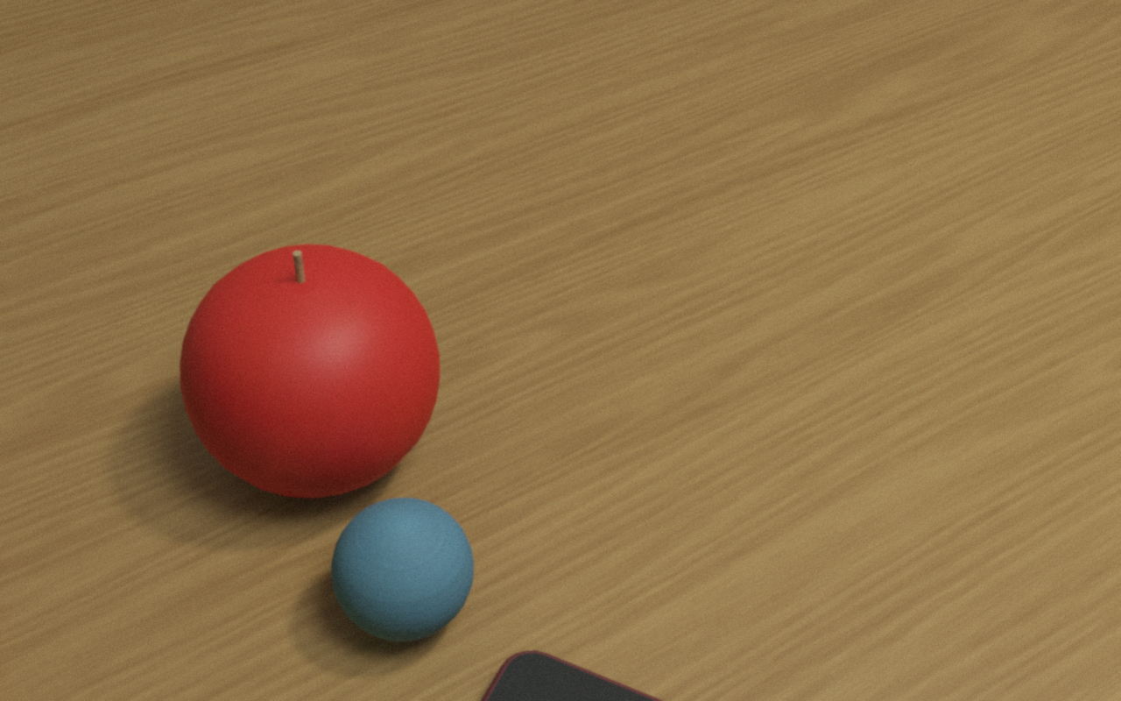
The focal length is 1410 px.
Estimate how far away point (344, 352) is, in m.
0.39
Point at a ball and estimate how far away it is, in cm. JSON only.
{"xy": [402, 569], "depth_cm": 37.4}
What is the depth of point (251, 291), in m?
0.40
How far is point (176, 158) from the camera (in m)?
0.56
